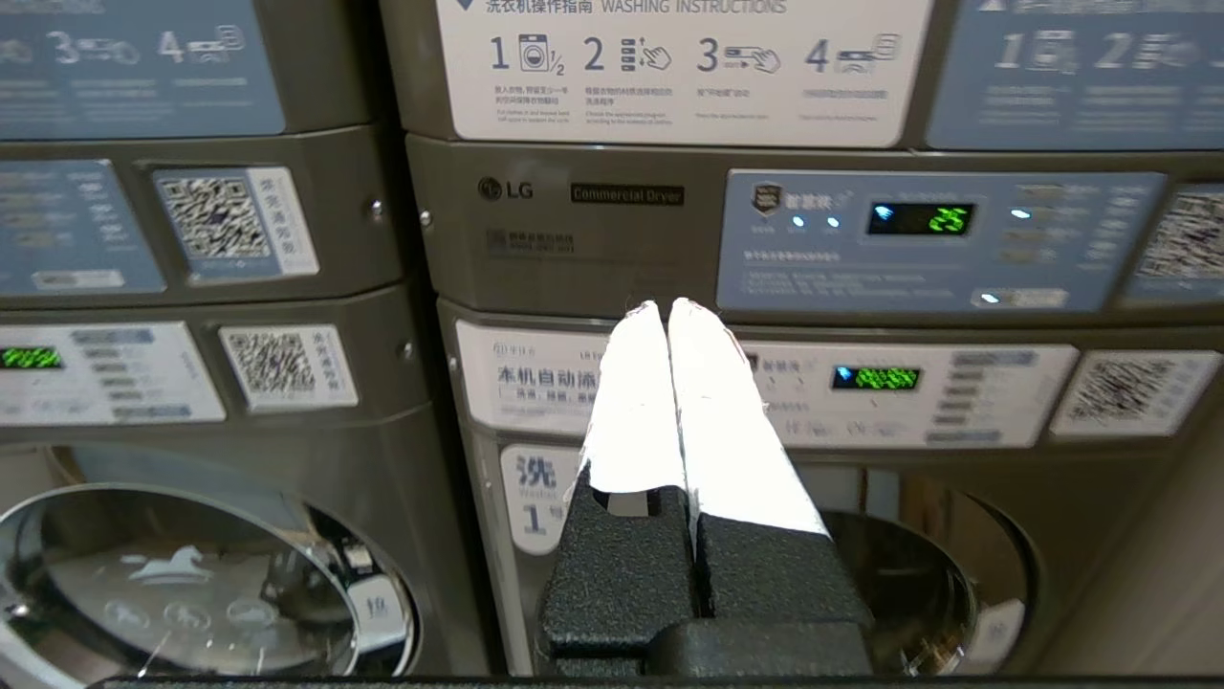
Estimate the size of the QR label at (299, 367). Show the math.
Real size ≈ 9.7 cm
Edges: (234, 369), (348, 367)
Apparent size = √((348 - 234)² + (369 - 367)²) = 114 px
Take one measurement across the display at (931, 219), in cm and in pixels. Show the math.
Real size ≈ 6.8 cm
Edges: (870, 218), (971, 220)
Apparent size = √((971 - 870)² + (220 - 218)²) = 101 px
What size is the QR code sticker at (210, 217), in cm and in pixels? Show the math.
Real size ≈ 6.5 cm
Edges: (170, 217), (259, 217)
Apparent size = 259 - 170 = 89 px
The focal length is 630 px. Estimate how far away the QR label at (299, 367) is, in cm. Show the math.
Distance = focal length · real size / apparent size = 630 · 9.7 / 114 = 53.6 cm
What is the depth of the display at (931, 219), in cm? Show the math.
Distance = focal length · real size / apparent size = 630 · 6.8 / 101 = 42.4 cm
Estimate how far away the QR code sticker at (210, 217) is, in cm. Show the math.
Distance = focal length · real size / apparent size = 630 · 6.5 / 89 = 46.0 cm
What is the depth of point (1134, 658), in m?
0.707
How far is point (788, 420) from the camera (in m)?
0.526
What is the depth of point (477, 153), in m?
0.420
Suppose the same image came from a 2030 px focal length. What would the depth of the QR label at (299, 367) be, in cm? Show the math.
Distance = focal length · real size / apparent size = 2030 · 9.7 / 114 = 172.7 cm
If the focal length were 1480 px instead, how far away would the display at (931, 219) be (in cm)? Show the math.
Distance = focal length · real size / apparent size = 1480 · 6.8 / 101 = 99.6 cm
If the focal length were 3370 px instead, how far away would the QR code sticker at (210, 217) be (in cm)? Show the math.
Distance = focal length · real size / apparent size = 3370 · 6.5 / 89 = 246.1 cm
